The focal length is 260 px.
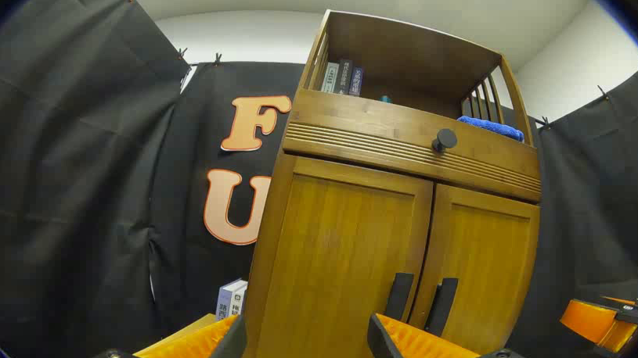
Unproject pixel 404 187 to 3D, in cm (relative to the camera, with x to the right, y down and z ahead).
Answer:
(14.7, 1.5, 41.4)

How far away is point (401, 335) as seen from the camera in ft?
0.346

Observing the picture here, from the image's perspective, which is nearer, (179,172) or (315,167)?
(315,167)

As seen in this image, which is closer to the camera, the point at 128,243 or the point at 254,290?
the point at 254,290

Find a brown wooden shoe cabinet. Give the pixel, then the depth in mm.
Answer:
(390,168), 427 mm

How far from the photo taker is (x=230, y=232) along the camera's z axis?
35.83 inches

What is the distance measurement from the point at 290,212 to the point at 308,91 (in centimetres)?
28.3

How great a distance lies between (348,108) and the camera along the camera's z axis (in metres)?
0.468

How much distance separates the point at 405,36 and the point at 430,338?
0.881m

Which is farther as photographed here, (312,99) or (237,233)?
(237,233)

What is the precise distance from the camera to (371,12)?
1791 millimetres

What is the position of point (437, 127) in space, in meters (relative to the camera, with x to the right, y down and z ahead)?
(0.234, -0.118, 0.450)

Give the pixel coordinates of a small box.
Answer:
(227, 298)

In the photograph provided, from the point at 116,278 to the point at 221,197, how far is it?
1.934 ft

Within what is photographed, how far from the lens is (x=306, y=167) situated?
42.0cm

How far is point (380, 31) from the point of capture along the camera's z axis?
26.66 inches

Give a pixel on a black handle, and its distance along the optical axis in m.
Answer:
[398,296], 0.337 m

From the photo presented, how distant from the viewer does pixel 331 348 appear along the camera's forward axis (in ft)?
1.135

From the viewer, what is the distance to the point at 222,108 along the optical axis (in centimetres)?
104.5

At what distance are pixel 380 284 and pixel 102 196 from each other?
919mm

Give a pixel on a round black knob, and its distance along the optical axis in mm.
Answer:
(444, 139), 401 mm
